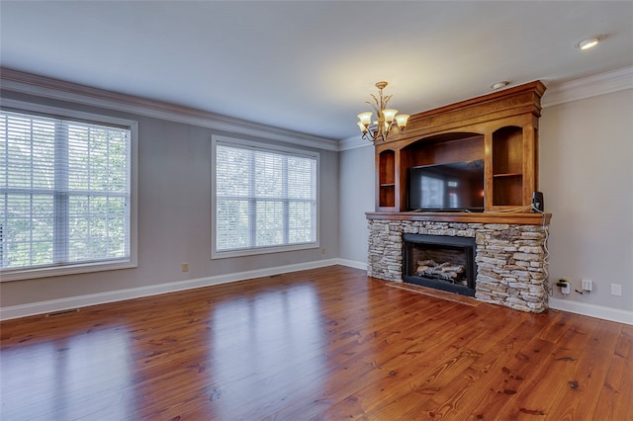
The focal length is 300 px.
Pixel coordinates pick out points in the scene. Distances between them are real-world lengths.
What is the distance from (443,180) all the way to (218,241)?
12.1 feet

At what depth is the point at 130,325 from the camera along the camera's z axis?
10.3ft

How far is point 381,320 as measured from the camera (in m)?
3.28

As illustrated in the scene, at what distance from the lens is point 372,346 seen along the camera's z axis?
8.74ft

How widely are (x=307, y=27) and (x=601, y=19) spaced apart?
2.30 m

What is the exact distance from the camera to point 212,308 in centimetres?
366

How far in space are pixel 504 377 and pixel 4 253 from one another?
497 centimetres

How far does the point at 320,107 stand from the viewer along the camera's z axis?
4.33 metres

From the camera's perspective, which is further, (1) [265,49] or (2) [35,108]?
(2) [35,108]

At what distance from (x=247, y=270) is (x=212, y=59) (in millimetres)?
3390

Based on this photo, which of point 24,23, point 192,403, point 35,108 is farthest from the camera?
point 35,108

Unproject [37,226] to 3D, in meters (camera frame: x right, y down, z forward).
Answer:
(-3.22, 0.19, 3.45)

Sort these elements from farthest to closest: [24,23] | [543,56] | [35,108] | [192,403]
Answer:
1. [35,108]
2. [543,56]
3. [24,23]
4. [192,403]

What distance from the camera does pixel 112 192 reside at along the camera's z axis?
12.9ft

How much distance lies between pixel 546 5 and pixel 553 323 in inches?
119

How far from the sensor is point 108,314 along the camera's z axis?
136 inches

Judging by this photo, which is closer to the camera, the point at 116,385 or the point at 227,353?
the point at 116,385

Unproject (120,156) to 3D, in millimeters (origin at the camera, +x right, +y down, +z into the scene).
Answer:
(-2624, -721, 3998)

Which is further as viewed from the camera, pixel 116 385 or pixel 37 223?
pixel 37 223

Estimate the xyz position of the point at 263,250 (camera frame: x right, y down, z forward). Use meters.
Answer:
(-0.96, 0.72, 5.40)

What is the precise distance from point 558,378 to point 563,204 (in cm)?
231

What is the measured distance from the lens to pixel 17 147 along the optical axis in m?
3.33

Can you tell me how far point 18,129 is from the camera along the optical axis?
3344 mm
